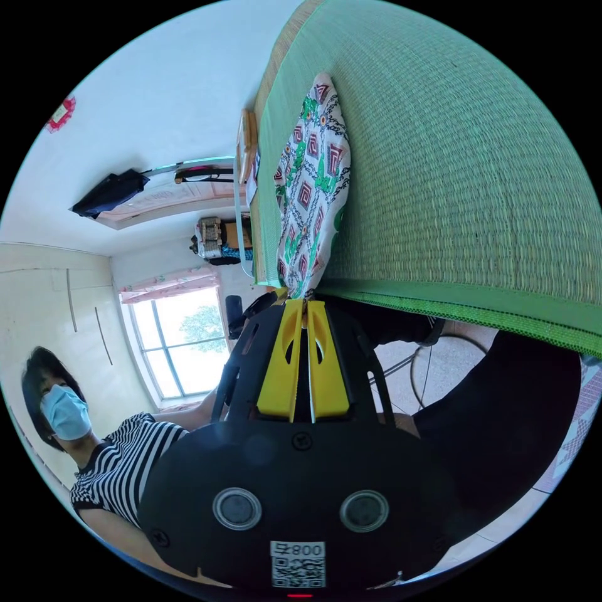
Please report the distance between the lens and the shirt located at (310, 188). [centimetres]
35.1
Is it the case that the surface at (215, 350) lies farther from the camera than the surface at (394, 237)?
yes
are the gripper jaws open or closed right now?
The yellow jaws look closed or nearly closed, at the end of the patterned cloth.
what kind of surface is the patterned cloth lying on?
It's on a green woven mat.
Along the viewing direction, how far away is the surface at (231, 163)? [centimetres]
122.0
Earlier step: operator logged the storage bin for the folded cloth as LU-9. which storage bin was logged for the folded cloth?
The logged bin was LU-9.
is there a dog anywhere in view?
No, no dog visible.
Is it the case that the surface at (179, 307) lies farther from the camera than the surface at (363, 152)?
yes
